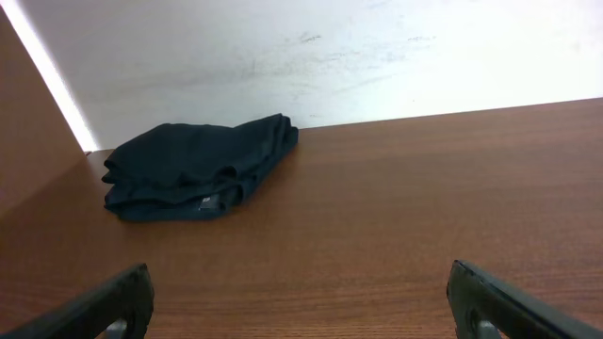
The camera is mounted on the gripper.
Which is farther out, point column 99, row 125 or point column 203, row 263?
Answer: Point column 99, row 125
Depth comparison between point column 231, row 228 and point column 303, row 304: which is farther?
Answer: Point column 231, row 228
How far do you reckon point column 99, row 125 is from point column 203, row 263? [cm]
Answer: Approx. 50.7 cm
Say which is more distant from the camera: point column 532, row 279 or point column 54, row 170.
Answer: Point column 54, row 170
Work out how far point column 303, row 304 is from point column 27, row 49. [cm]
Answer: Approx. 70.2 cm
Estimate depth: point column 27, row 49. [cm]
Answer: Approx. 57.9 cm
